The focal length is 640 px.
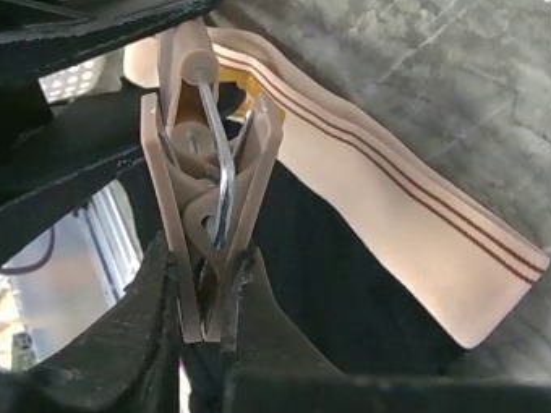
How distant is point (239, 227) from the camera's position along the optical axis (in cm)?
13.3

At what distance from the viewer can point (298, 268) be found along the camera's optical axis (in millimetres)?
285

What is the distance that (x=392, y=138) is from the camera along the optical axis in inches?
9.07

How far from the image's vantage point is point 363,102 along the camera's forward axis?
0.240 m

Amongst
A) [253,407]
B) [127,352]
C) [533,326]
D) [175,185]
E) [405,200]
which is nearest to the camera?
[253,407]

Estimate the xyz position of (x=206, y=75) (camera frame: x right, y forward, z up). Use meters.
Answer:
(-0.017, 0.155, 0.032)

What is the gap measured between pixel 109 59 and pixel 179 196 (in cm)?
36.9

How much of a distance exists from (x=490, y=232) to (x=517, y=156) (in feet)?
0.080

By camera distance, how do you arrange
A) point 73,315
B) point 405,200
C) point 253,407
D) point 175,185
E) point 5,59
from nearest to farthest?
point 253,407 < point 175,185 < point 5,59 < point 405,200 < point 73,315

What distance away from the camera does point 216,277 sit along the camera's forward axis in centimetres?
11.7

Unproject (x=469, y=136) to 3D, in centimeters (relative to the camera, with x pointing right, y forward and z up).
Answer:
(6.0, 20.1, 2.2)

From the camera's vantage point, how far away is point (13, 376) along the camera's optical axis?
0.110 ft

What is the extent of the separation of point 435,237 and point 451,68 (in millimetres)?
54

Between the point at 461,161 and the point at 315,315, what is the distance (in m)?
0.105

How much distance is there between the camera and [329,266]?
0.872 ft

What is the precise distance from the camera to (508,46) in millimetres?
184

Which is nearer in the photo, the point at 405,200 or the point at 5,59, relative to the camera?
the point at 5,59

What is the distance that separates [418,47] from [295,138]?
0.233 ft

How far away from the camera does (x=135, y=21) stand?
0.552 feet

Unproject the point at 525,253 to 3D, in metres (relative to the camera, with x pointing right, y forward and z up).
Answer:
(0.071, 0.186, -0.013)

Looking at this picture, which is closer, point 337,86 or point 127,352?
point 127,352

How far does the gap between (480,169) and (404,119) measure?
36 mm

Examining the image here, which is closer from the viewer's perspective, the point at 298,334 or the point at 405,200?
the point at 298,334
